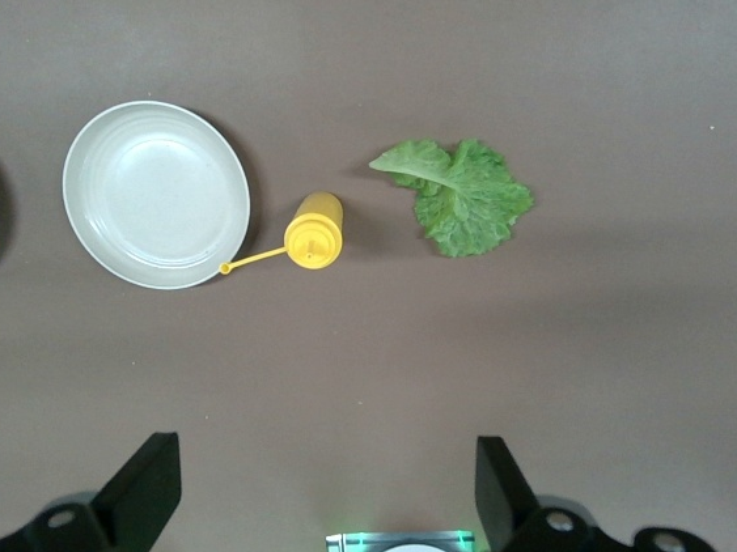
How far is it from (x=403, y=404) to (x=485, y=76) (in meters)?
0.385

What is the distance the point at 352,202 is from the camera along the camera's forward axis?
54.9 centimetres

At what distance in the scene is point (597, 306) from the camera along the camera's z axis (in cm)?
57.9

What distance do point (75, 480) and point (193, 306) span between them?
306 millimetres

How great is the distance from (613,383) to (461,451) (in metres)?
0.202

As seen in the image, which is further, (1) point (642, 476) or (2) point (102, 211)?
(1) point (642, 476)

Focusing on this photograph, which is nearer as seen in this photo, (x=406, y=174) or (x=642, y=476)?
(x=406, y=174)

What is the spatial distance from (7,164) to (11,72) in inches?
3.80

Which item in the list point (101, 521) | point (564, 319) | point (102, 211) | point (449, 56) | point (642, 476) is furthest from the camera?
point (642, 476)

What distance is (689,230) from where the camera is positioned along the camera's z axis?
550mm

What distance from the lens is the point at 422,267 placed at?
57.0 cm

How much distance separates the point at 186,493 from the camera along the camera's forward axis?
2.193 feet

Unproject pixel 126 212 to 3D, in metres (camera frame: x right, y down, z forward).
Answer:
(-0.265, -0.070, 0.549)

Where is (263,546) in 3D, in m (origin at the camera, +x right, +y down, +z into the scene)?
(-0.142, 0.367, 0.692)

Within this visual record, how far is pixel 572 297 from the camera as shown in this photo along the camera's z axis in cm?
57.6

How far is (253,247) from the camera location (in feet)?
1.854

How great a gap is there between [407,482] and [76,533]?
0.603m

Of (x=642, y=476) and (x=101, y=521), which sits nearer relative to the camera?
(x=101, y=521)

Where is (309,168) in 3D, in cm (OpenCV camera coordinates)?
(-6.3, -11.5, 53.8)

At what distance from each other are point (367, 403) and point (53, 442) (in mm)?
409

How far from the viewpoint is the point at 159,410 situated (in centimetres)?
63.1

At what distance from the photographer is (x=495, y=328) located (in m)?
0.589

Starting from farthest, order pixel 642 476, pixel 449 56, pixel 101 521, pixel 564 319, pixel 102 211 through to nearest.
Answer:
pixel 642 476 > pixel 564 319 > pixel 102 211 > pixel 449 56 > pixel 101 521
